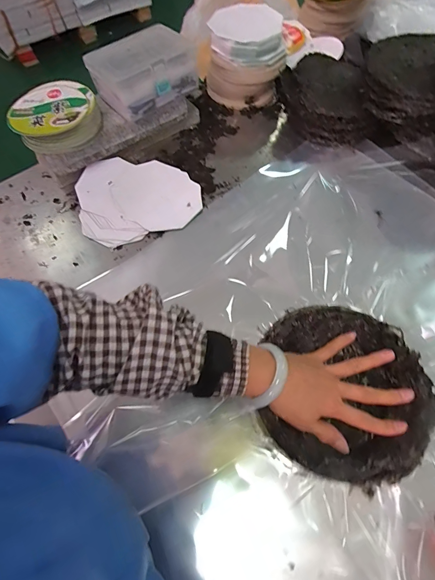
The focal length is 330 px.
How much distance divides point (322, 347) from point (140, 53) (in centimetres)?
56.6

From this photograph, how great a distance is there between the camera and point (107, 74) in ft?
2.05

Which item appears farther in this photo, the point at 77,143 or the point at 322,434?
the point at 77,143

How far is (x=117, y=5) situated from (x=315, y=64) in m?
1.83

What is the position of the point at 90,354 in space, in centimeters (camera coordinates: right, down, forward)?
(-11.2, 5.7, 29.0)

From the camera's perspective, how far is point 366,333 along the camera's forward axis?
1.324ft

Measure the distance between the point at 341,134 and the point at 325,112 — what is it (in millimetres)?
56

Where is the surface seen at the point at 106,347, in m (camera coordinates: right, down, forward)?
(-0.100, 0.052, 0.296)

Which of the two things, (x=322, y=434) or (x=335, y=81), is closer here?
(x=322, y=434)

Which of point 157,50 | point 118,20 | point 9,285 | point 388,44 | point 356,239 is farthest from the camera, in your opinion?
point 118,20

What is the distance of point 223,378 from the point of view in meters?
0.33

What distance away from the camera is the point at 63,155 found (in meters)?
0.60

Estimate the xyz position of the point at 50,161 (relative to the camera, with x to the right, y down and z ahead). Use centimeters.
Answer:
(-29.9, -22.9, 60.7)

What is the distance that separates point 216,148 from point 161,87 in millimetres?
153

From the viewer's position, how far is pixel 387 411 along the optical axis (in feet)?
1.25

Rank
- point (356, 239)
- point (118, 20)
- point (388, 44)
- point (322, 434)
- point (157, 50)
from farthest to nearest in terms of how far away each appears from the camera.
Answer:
point (118, 20), point (388, 44), point (157, 50), point (356, 239), point (322, 434)

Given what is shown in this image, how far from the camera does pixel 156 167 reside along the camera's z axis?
0.66 metres

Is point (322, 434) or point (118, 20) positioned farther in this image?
point (118, 20)

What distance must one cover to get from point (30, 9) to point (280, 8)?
1416 millimetres

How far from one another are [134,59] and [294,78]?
0.31 meters

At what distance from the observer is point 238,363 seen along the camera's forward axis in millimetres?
332

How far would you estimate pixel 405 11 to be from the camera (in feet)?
2.42

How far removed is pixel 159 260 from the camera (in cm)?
57.3
